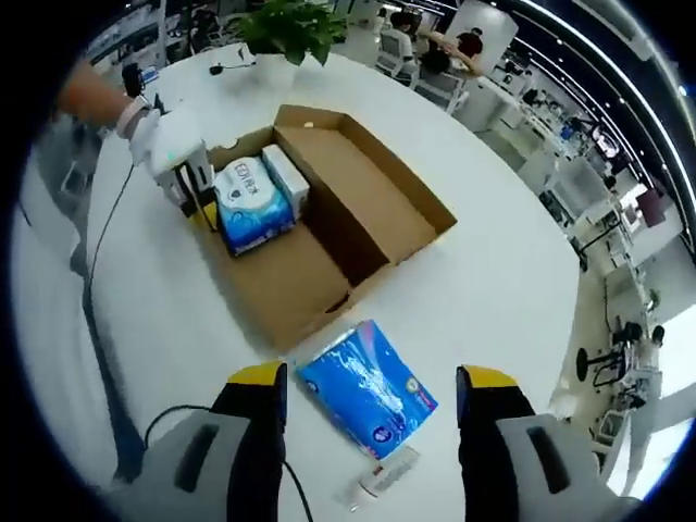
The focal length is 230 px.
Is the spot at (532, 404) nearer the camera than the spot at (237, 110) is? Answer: yes
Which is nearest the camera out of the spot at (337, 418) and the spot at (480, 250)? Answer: the spot at (337, 418)
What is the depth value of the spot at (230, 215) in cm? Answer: 25.7 cm
